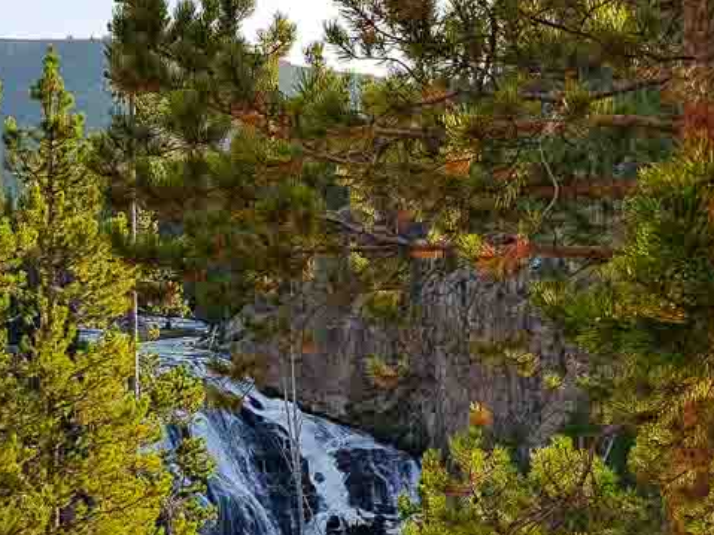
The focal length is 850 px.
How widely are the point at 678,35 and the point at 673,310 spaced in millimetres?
3833

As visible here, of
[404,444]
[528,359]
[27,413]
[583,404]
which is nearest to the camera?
[528,359]

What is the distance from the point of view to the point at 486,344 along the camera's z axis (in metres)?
5.70

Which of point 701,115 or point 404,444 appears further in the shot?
point 404,444

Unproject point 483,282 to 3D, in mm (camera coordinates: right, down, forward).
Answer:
(3446, 431, 23317)

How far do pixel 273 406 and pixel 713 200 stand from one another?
26.6m

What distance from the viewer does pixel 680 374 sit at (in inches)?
89.7

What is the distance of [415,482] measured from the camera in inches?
982

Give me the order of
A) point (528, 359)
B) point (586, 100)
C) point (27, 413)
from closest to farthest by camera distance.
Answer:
point (586, 100) < point (528, 359) < point (27, 413)

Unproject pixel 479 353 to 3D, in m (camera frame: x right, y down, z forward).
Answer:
(0.83, 0.59, 5.75)

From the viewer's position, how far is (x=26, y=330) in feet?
49.4

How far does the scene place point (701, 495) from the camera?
3750 mm

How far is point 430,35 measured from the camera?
4.67 m

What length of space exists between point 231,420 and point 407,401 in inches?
250

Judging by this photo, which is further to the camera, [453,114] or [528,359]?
[528,359]

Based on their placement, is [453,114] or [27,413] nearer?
[453,114]

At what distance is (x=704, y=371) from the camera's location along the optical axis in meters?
2.37

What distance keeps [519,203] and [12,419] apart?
863 cm

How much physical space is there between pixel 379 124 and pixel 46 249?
8.83m

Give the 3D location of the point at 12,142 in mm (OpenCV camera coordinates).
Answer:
(-5456, -1970, 13439)

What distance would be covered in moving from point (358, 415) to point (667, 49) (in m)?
25.5

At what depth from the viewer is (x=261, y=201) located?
15.5 ft

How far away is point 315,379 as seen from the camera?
29.9 meters
